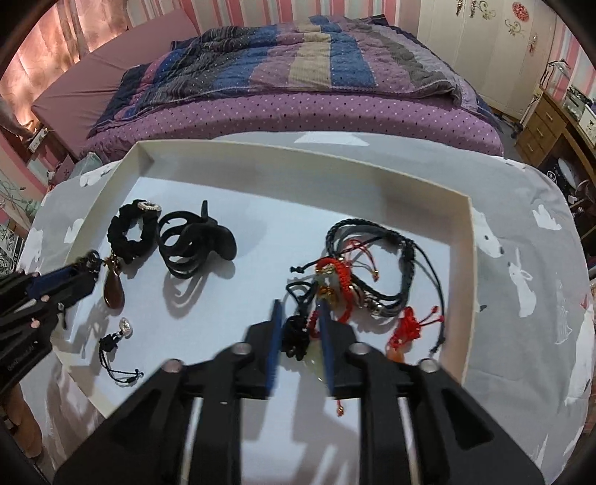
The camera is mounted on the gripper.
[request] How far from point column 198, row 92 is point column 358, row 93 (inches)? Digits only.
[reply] 25.6
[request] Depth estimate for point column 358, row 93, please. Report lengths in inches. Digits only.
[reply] 26.6
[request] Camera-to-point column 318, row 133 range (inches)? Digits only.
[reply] 8.5
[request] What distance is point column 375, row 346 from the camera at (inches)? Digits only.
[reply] 5.1
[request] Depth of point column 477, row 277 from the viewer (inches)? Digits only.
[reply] 5.5
